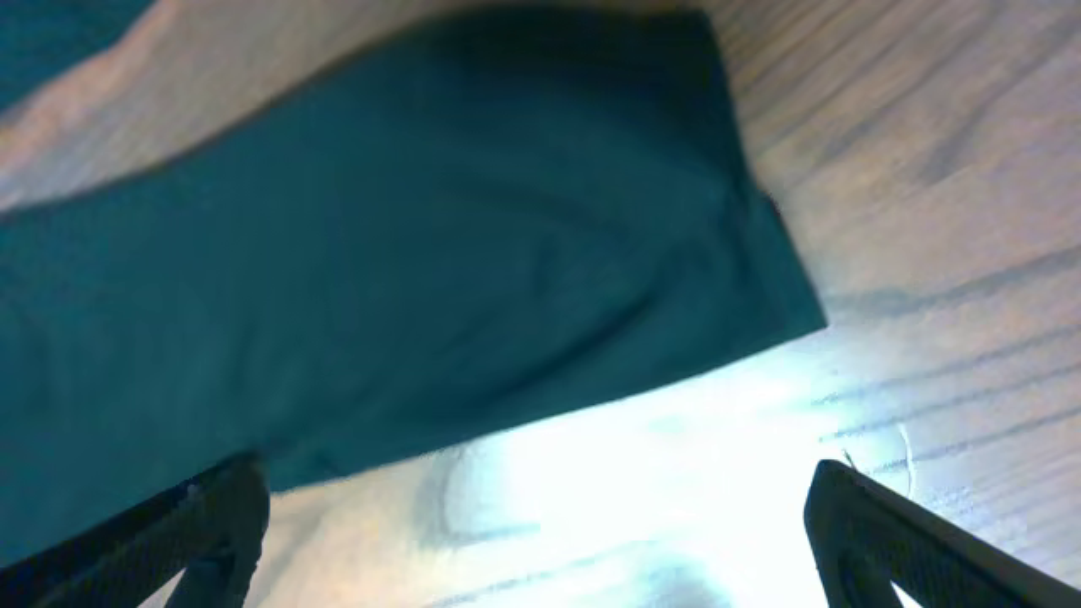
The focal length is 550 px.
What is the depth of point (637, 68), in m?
0.17
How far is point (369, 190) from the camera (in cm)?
19.4
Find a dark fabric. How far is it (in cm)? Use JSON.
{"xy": [470, 247], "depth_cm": 19.2}
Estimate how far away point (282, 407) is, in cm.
22.6
